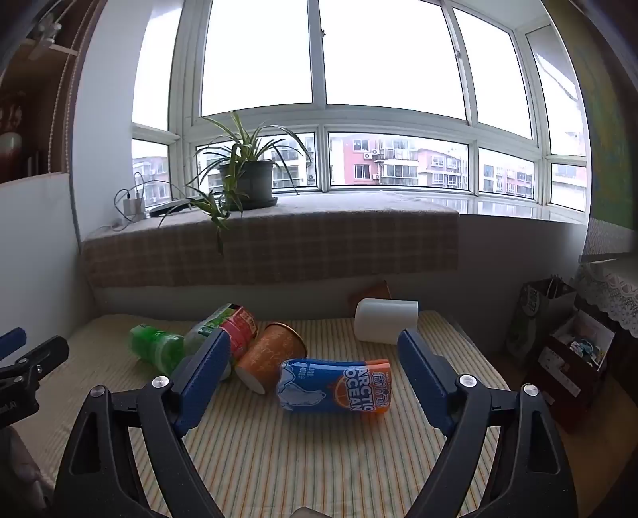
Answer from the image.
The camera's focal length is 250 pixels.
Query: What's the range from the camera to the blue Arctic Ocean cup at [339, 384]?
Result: About 23.4 centimeters.
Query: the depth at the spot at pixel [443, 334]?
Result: About 37.2 centimeters.
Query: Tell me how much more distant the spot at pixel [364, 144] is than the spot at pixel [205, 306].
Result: About 61.4 centimeters.
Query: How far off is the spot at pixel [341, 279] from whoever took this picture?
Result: About 48.2 centimeters.
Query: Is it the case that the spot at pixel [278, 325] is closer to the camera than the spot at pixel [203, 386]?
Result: No.
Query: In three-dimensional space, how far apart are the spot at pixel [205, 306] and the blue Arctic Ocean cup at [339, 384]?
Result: About 36.8 centimeters.
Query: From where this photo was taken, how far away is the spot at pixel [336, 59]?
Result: About 93.5 centimeters.
